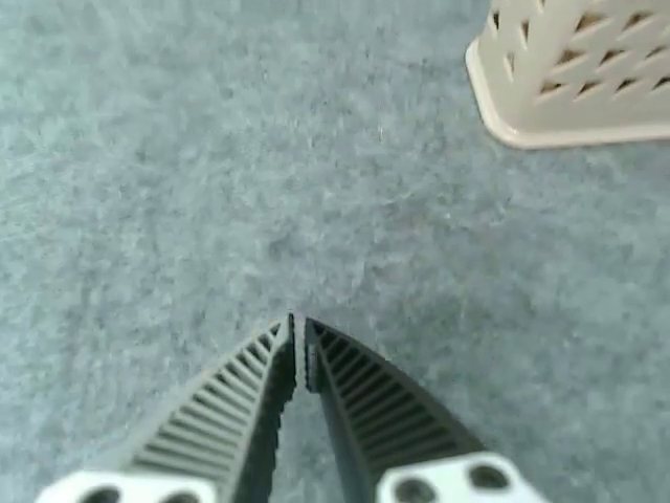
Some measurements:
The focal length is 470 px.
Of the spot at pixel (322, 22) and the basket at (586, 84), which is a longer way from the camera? The spot at pixel (322, 22)
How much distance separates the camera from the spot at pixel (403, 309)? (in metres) 0.177 metres
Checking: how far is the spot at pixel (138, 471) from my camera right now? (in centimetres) 7.8 centimetres
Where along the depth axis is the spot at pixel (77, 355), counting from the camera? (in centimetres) 16.7 centimetres
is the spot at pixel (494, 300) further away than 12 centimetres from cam Yes
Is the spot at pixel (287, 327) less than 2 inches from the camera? No
